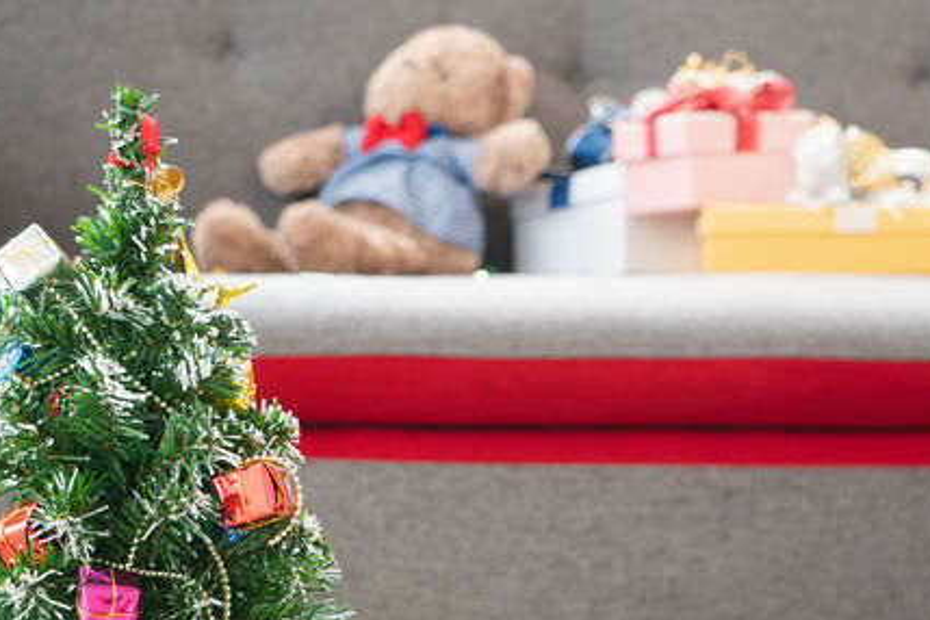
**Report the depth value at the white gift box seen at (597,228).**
137 centimeters

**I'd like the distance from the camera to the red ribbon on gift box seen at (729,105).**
132 centimeters

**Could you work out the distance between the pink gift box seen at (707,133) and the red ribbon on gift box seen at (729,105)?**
6 centimeters

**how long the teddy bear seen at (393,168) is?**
40 centimeters

